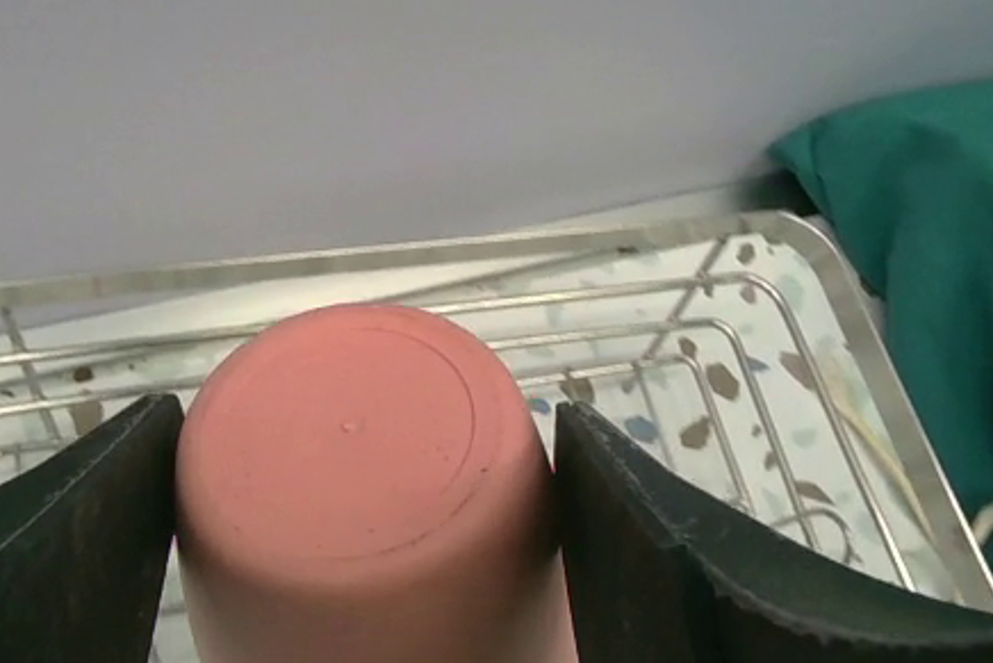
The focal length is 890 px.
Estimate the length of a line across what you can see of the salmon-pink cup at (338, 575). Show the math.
Actual span ≈ 5.5 cm
Edge pixels: (187, 597), (555, 545)
Span in pixels = √((555 - 187)² + (597 - 545)²) = 372 px
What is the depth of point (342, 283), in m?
0.392
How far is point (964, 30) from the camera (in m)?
0.414
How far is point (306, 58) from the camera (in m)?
0.286
